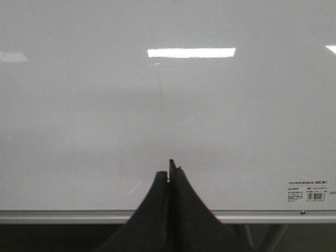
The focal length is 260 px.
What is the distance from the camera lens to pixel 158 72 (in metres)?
0.293

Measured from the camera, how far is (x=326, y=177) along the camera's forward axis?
1.020ft

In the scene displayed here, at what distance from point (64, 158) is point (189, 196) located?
0.262 metres

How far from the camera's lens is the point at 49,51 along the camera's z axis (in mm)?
293

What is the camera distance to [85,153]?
313mm

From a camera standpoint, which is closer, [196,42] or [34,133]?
[196,42]

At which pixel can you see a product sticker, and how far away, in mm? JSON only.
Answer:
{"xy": [307, 192], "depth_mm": 315}

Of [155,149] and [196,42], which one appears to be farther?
[155,149]

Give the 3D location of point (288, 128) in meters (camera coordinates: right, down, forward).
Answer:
(0.141, 0.010, 0.300)

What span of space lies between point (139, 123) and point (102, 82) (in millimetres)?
63

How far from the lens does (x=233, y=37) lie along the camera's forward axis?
284 mm

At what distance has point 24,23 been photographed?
0.288 m

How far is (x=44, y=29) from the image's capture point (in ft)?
0.947

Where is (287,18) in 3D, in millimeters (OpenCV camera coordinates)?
(129, -108, 278)

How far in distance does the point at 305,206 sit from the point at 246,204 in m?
0.072

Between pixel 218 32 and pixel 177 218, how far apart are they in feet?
0.805

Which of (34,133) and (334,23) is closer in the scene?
(334,23)

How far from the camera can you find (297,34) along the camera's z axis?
0.281 m
